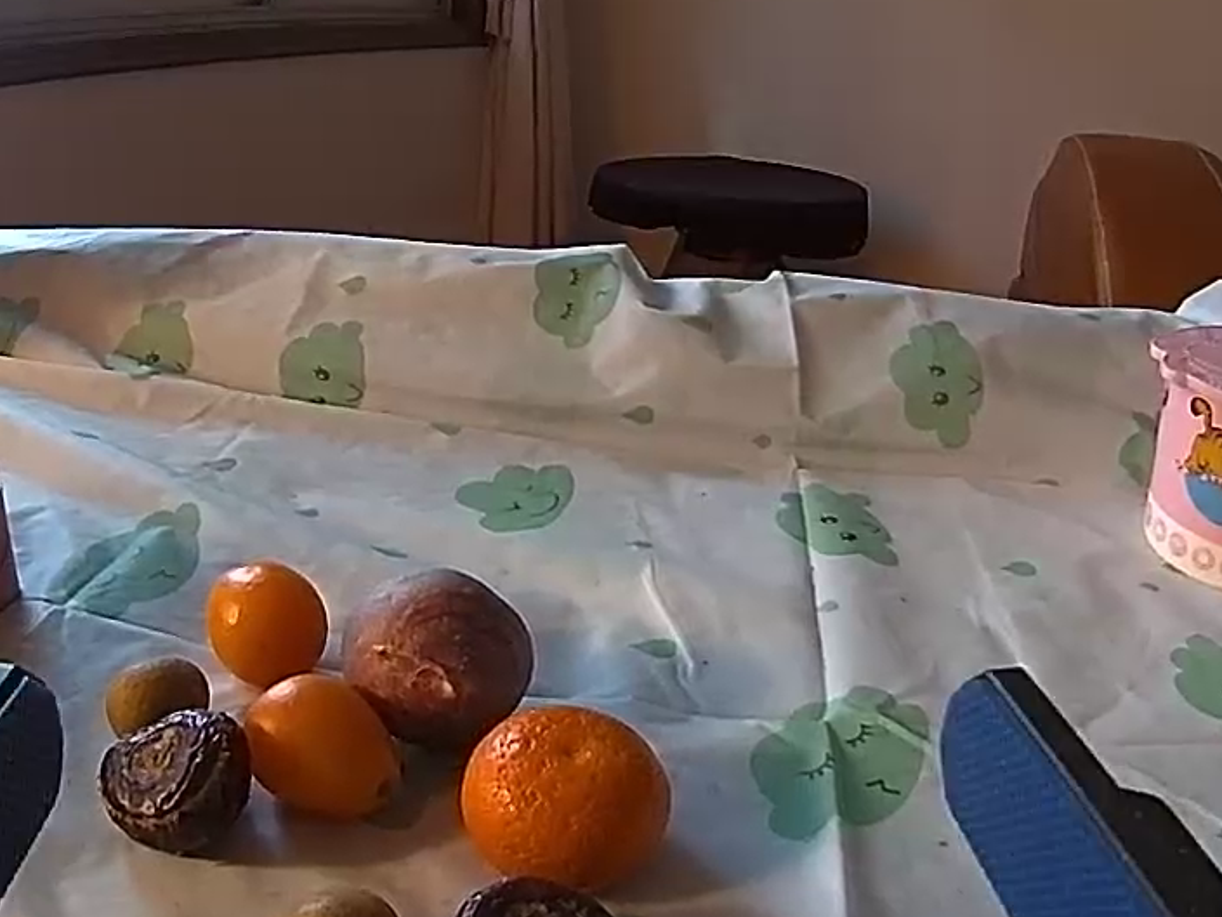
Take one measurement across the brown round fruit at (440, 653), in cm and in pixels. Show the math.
True size ≈ 4.2 cm
Edges: (377, 708), (504, 600)
Size in pixels = √((504 − 377)² + (708 − 600)²) = 167 px
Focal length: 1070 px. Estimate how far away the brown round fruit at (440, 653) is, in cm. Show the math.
Depth = focal length × true size ÷ size in pixels = 1070 × 4.2 ÷ 167 = 26.9 cm
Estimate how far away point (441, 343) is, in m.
0.497
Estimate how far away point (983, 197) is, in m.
2.319
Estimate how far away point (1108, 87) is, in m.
2.097
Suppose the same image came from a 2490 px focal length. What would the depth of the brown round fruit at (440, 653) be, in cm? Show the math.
Depth = focal length × true size ÷ size in pixels = 2490 × 4.2 ÷ 167 = 62.6 cm
